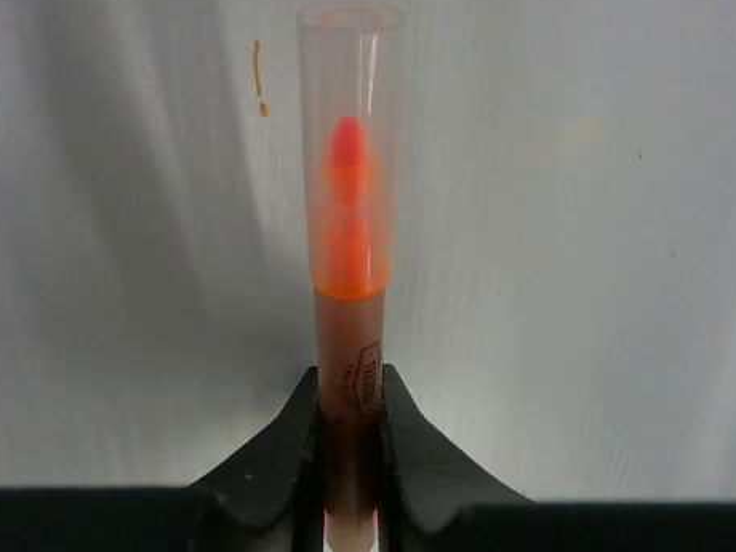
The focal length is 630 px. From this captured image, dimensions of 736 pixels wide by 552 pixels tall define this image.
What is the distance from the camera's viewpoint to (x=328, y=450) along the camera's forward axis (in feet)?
0.383

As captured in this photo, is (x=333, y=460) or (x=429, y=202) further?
(x=429, y=202)

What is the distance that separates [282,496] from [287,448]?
1.8 cm

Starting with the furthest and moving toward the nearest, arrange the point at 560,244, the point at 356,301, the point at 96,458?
1. the point at 560,244
2. the point at 96,458
3. the point at 356,301

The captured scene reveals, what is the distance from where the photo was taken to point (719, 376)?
0.251m

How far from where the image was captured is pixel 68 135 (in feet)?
0.342

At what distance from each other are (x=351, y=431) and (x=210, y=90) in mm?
67

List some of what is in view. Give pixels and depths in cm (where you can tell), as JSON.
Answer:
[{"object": "clear plastic cap", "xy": [351, 88]}, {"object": "slim orange pen", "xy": [351, 376], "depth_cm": 10.9}]

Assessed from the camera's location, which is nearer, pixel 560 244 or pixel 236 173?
pixel 236 173

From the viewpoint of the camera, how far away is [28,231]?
10.7cm

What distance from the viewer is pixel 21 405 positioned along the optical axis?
11.9cm

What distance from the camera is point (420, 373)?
168mm

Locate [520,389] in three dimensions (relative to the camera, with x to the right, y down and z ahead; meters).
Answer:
(0.047, 0.035, 0.192)

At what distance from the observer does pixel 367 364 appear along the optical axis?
0.356 feet

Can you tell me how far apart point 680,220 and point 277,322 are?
0.133 meters

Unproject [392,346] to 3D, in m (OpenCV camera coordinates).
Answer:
(0.006, 0.018, 0.159)

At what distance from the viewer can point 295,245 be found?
134 mm

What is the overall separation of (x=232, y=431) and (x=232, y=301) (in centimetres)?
3.4
